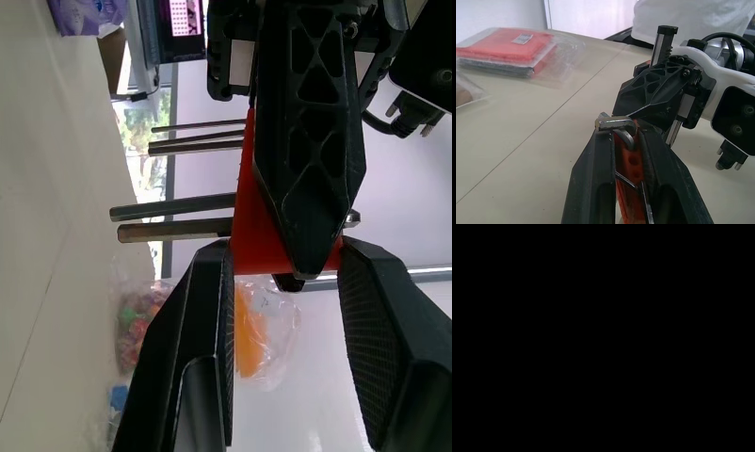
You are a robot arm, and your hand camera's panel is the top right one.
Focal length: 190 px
the holder @ column 628, row 160 z distance from camera: 7.7 centimeters
the hex key @ column 619, row 126 z distance from camera: 8.0 centimeters
the point at column 517, row 73 distance from viewpoint: 47.8 centimeters
the point at column 644, row 8 camera range: 67.6 centimeters
